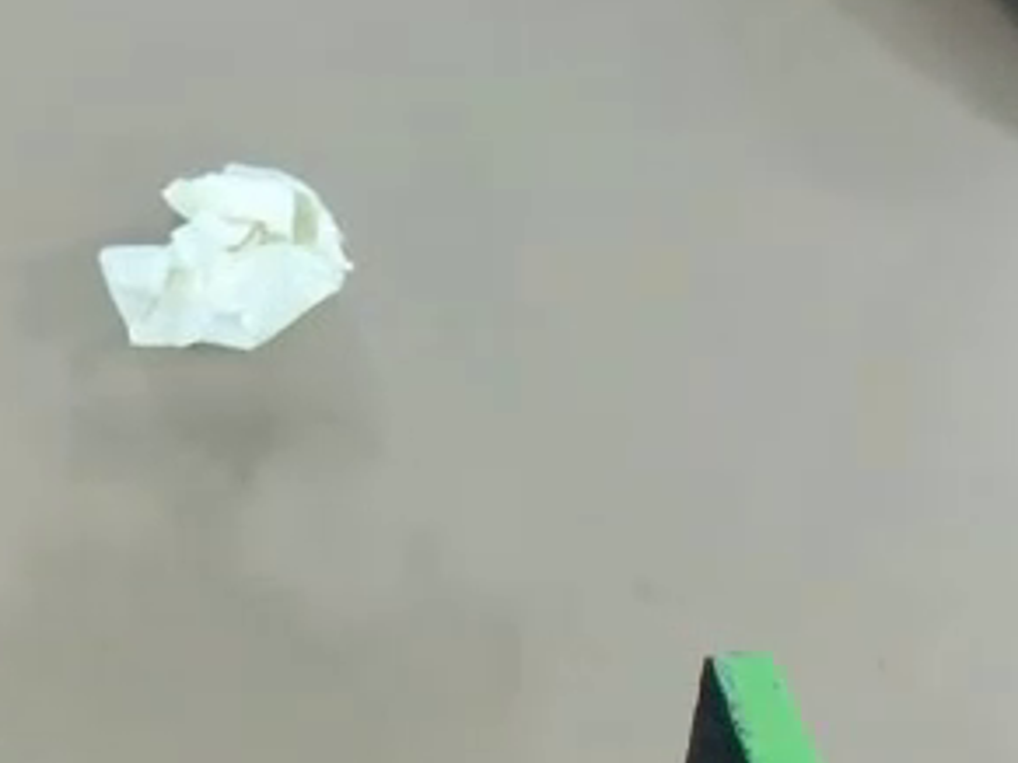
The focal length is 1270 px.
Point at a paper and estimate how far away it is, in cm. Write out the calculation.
Position in the image: (257, 257)
Edge pixels: (120, 308), (327, 214)
Apparent span = sqrt((327 - 120)**2 + (308 - 214)**2) = 227 px
Actual span ~ 6.4 cm
Depth = focal length * actual span / apparent span = 1270 * 6.4 / 227 = 35.8 cm
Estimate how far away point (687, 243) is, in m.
0.40
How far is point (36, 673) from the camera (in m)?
0.35
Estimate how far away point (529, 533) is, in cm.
37.8
